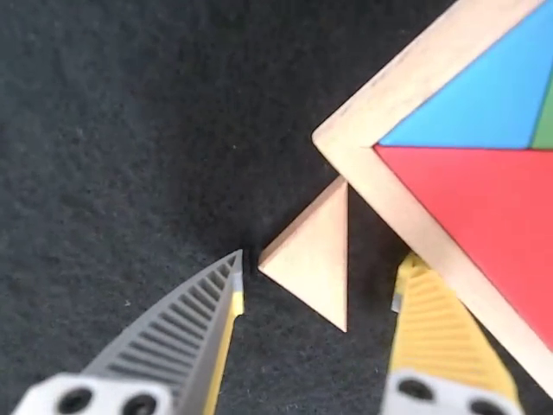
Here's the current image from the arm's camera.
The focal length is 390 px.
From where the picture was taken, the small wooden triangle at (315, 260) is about 110 millimetres away.
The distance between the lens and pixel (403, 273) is 110 millimetres.
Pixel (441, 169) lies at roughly 95 millimetres from the camera.
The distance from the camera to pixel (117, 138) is 99 millimetres.
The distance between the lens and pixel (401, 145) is 93 millimetres.
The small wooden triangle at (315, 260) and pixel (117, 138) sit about 62 millimetres from each other.
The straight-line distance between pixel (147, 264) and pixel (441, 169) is 84 millimetres.
